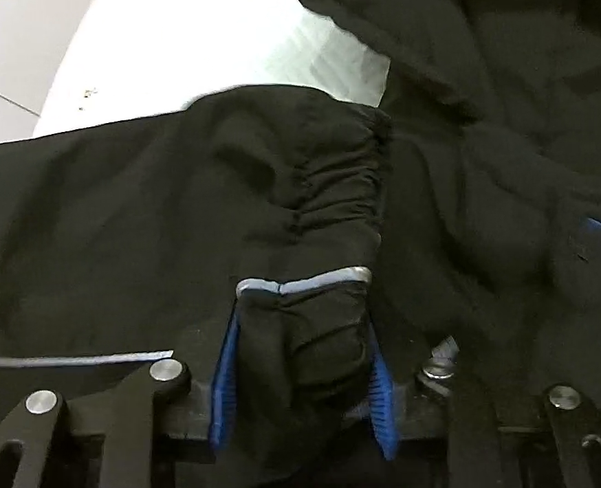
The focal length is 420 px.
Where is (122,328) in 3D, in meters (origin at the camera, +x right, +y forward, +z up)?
(-0.078, 0.173, -0.039)

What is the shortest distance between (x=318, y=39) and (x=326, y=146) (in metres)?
0.131

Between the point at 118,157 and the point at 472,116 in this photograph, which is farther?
the point at 118,157

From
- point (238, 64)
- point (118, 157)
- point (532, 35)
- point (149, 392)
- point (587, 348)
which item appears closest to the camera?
point (149, 392)

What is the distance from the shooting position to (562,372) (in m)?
0.123

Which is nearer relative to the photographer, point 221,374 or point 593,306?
point 221,374

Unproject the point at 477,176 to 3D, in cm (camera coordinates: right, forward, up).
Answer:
(6.4, 14.2, 2.3)

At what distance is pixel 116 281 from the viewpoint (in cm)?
17.9

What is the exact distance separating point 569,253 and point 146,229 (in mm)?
170

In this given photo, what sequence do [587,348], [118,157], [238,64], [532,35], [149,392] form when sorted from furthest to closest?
[238,64]
[118,157]
[532,35]
[587,348]
[149,392]

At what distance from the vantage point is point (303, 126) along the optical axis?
143 millimetres

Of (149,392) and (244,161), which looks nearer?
(149,392)

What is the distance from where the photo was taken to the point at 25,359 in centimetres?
17.2

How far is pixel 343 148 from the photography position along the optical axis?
139 millimetres

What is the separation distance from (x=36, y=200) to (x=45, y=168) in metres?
0.017

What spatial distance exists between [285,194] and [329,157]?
1.9cm

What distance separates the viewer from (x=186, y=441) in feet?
0.230

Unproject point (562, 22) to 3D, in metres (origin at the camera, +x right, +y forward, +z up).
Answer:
(0.110, 0.134, 0.088)

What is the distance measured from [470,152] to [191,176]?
0.115m

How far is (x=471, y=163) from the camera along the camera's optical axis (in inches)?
5.65

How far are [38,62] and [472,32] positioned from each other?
48.61 inches

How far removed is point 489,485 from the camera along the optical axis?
0.053m

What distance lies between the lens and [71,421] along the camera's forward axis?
0.230ft
